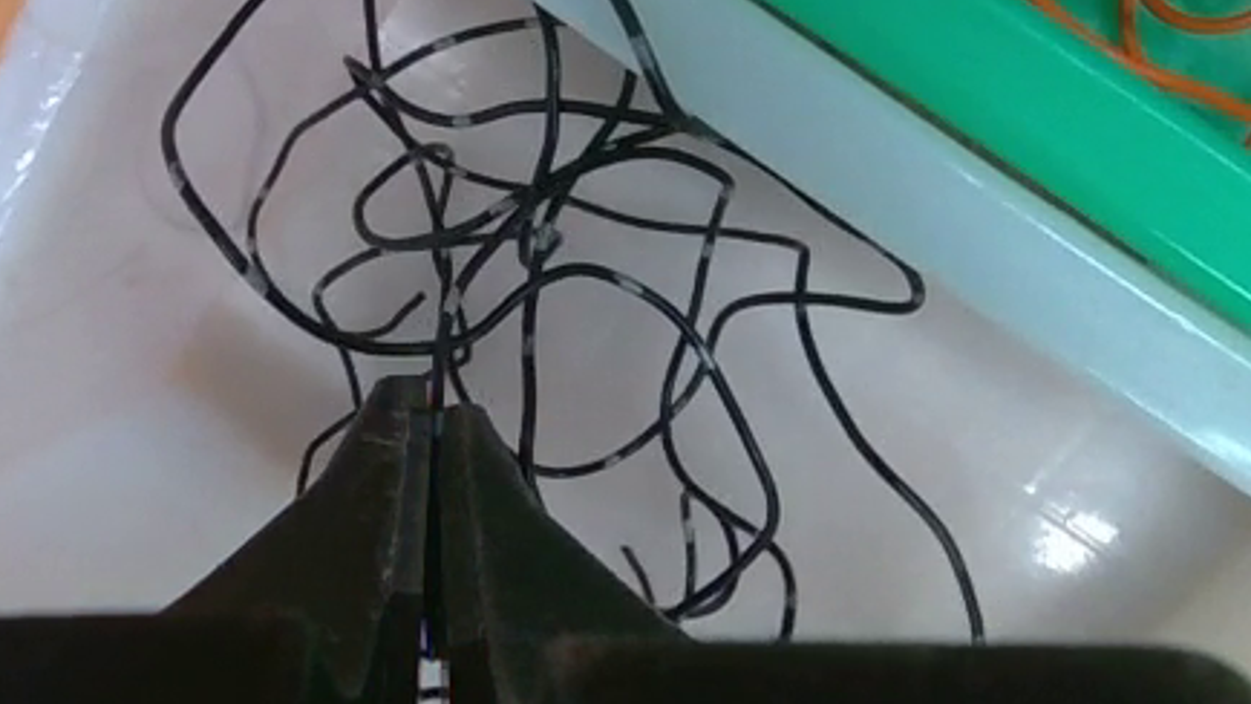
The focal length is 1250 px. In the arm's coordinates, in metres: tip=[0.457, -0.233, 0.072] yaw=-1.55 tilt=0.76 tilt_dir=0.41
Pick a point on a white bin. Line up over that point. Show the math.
White bin: pixel (67, 344)
Spot straight below the gripper: (545, 335)
Offset right in the picture ≈ -0.046 m
Offset up in the picture ≈ 0.007 m
Picture right, in the arm's axes = (cos(yaw), sin(yaw)) = (cos(-1.55), sin(-1.55)) = (0.021, -1.000)
Picture up, in the arm's axes = (-sin(yaw), cos(yaw)) = (1.000, 0.021)
Move = offset right × picture right + offset up × picture up = -0.046 × (0.021, -1.000) + 0.007 × (1.000, 0.021) = (0.006, 0.046) m
Target = tip + move = (0.457, -0.233) + (0.006, 0.046) = (0.463, -0.187) m
Distance to move = √(0.006² + 0.046²) = 0.046 m
Lined up before moving (within 0.02 m)? 0.046 ≥ 0.02, so no
